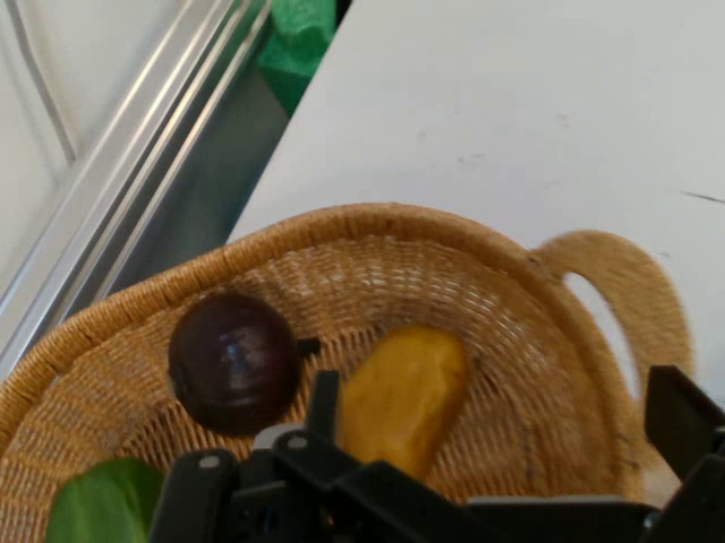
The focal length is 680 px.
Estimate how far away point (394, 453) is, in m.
0.34
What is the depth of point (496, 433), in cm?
37.2
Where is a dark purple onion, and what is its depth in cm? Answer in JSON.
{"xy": [235, 362], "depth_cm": 35.2}
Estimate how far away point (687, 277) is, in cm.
40.3
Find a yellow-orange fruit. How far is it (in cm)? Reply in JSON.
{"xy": [402, 396], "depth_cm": 34.2}
